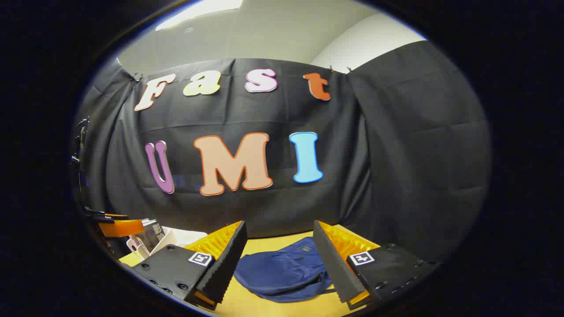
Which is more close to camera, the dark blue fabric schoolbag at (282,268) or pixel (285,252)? the dark blue fabric schoolbag at (282,268)
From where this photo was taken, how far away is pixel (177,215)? 22.2 in
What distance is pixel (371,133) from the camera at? 32.9 in
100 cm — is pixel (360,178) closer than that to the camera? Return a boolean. true
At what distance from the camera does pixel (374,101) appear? 30.3 in
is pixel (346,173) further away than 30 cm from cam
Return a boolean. true
